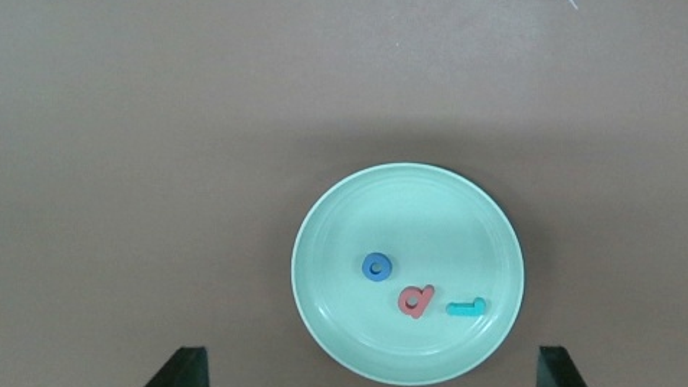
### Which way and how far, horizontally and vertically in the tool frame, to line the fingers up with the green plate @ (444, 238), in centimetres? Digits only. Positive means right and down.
[4.0, 4.5]

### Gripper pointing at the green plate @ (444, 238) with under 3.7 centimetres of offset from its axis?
Nope

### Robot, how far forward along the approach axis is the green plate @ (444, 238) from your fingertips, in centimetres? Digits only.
32.0

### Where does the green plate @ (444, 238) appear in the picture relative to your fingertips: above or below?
Above

